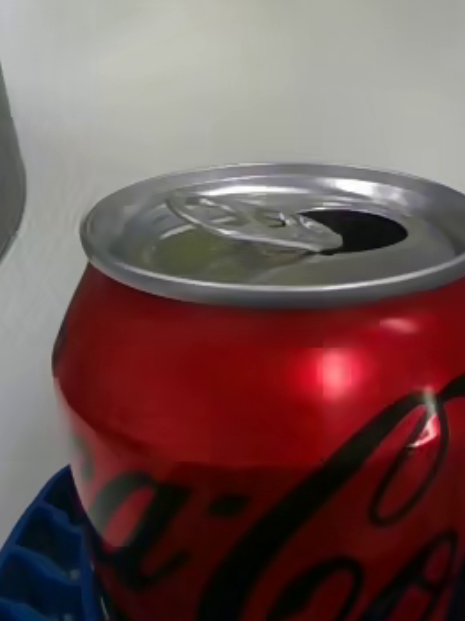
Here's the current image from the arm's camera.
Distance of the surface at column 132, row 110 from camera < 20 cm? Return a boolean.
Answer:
False
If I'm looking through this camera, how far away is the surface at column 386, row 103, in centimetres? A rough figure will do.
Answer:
Around 39 cm.
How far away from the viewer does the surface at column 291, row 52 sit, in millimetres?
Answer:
Around 408 mm.
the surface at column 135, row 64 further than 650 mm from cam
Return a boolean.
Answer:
False
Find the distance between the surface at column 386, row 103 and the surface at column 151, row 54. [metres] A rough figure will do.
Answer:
Around 0.14 m.
